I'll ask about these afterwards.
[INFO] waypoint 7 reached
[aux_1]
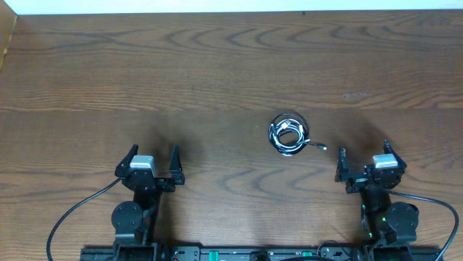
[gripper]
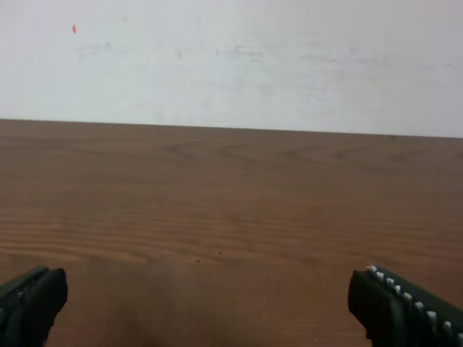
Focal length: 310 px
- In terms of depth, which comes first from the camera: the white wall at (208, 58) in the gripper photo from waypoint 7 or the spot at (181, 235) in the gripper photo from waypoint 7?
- Between the white wall at (208, 58) in the gripper photo from waypoint 7 and the spot at (181, 235) in the gripper photo from waypoint 7, the lens is nearest to the spot at (181, 235) in the gripper photo from waypoint 7.
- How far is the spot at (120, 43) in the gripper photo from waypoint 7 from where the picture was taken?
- From where the picture was taken, the spot at (120, 43) in the gripper photo from waypoint 7 is about 0.507 m away.
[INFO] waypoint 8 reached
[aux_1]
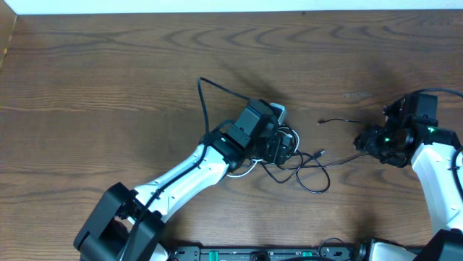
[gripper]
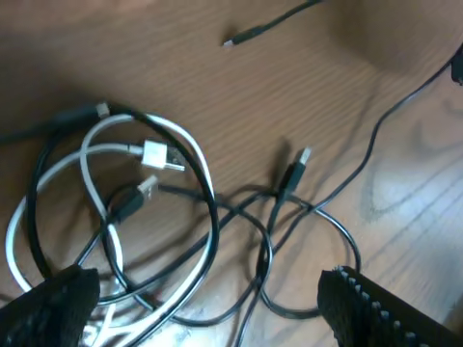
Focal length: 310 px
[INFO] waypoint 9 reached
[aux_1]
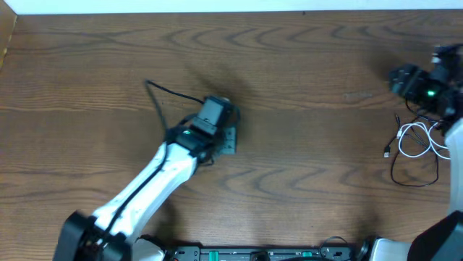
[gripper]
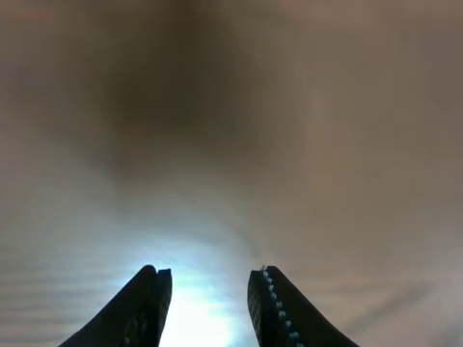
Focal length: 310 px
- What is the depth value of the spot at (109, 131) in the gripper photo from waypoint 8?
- The image puts the spot at (109, 131) in the gripper photo from waypoint 8 at a depth of 0.176 m.
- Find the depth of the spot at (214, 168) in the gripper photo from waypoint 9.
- The spot at (214, 168) in the gripper photo from waypoint 9 has a depth from the camera of 0.182 m.
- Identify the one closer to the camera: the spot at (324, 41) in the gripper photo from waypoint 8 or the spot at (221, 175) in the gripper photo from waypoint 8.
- Checking the spot at (324, 41) in the gripper photo from waypoint 8 against the spot at (221, 175) in the gripper photo from waypoint 8, the one with less depth is the spot at (221, 175) in the gripper photo from waypoint 8.
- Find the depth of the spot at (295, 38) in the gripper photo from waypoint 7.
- The spot at (295, 38) in the gripper photo from waypoint 7 sits 0.539 m from the camera.
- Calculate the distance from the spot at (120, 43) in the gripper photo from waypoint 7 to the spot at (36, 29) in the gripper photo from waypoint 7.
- The distance from the spot at (120, 43) in the gripper photo from waypoint 7 to the spot at (36, 29) in the gripper photo from waypoint 7 is 0.134 m.
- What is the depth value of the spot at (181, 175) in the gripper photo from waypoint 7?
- The distance from the camera to the spot at (181, 175) in the gripper photo from waypoint 7 comes out to 0.448 m.
